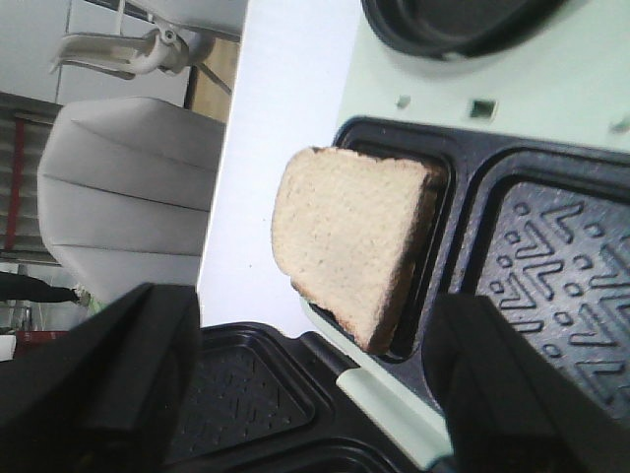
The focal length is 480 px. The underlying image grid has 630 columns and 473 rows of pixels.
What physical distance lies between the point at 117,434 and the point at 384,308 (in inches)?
8.30

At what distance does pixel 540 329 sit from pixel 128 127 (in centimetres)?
101.4

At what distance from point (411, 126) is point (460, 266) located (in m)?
0.086

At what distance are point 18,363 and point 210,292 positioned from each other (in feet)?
1.916

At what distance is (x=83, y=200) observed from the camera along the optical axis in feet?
3.711

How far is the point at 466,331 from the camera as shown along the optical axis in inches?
3.75

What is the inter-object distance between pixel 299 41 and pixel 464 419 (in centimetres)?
49.6

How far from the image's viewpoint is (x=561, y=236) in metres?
0.206

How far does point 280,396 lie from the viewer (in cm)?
27.8

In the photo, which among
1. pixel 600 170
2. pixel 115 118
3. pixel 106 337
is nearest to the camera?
pixel 106 337

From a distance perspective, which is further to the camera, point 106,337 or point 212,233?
point 212,233

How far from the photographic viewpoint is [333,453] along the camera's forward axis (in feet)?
0.787

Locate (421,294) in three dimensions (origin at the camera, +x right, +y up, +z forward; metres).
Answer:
(0.058, -0.043, 0.264)

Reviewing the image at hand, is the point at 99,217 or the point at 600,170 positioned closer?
the point at 600,170

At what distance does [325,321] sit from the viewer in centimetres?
34.2

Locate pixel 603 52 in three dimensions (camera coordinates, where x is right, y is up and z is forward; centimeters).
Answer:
(11.6, 6.5, 19.7)

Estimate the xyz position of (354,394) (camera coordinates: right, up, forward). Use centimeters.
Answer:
(2.2, -10.0, 27.0)

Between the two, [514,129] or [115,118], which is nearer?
[514,129]

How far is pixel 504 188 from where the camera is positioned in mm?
230

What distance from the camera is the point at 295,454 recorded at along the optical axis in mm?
238

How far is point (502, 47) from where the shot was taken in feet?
0.774

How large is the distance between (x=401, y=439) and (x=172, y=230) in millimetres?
1067

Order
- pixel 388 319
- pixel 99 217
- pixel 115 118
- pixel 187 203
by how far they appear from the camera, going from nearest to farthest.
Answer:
1. pixel 388 319
2. pixel 115 118
3. pixel 99 217
4. pixel 187 203
